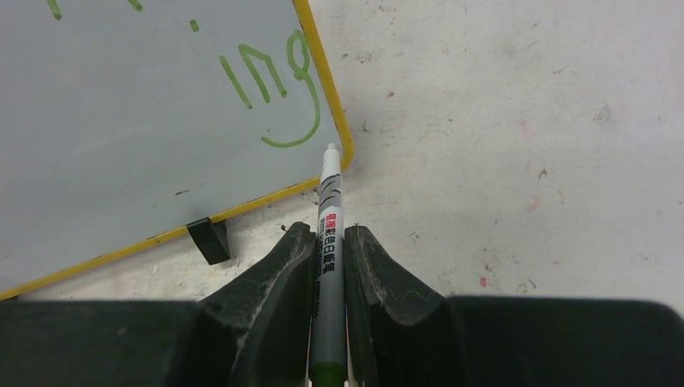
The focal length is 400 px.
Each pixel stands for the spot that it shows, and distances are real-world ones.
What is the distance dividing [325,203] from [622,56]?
0.234 meters

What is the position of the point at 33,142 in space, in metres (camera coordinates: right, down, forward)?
(-0.138, -0.023, 0.176)

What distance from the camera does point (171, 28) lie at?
155 millimetres

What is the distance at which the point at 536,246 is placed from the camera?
22.6 cm

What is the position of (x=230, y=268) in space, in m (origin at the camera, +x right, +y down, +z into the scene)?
(-0.068, 0.045, 0.242)

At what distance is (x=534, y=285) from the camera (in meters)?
0.219

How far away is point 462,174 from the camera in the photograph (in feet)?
0.800

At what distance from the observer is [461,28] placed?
0.278 m

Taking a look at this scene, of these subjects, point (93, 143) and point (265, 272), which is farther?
point (93, 143)

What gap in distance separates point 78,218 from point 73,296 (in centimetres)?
7.1

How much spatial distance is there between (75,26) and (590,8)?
0.305m

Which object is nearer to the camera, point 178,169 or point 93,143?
point 93,143

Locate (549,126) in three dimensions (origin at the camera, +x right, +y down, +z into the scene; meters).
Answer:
(0.128, -0.042, 0.247)

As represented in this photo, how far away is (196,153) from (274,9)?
0.267 ft

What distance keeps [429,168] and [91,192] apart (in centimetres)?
18.8

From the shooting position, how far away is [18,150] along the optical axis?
177mm

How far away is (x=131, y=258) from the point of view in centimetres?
25.2

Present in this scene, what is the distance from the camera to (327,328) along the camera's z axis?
9.9 centimetres

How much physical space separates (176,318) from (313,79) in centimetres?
16.6

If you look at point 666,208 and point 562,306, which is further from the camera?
point 666,208

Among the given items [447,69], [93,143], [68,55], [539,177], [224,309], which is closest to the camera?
[224,309]

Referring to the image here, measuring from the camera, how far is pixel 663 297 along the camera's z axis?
0.210 m

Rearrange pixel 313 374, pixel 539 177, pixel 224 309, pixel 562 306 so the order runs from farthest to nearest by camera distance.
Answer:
pixel 539 177 → pixel 313 374 → pixel 224 309 → pixel 562 306
